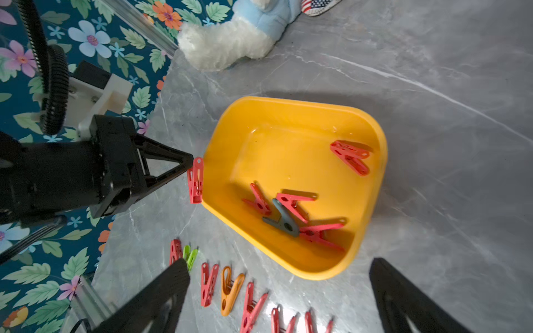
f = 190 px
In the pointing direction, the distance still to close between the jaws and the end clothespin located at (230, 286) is 109 mm.
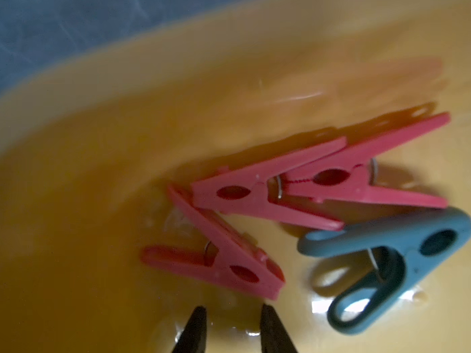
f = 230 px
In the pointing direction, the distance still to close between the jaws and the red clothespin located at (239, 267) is 15 mm.
